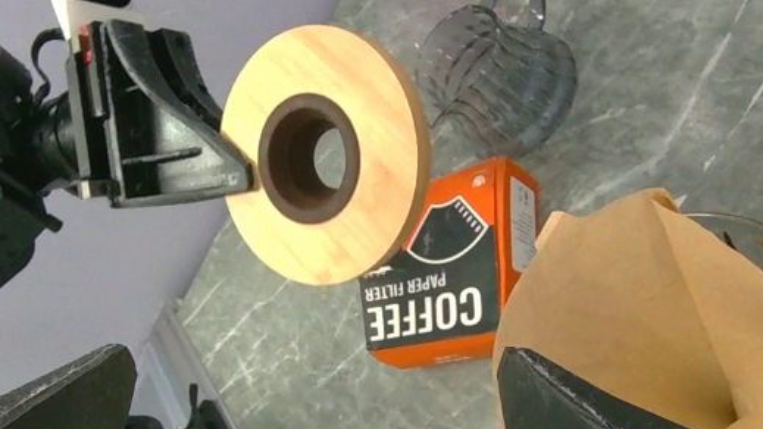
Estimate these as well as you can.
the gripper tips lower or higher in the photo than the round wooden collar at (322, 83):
lower
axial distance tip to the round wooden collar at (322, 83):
170 mm
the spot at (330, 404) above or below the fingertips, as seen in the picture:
below
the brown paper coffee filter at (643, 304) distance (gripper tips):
149 mm
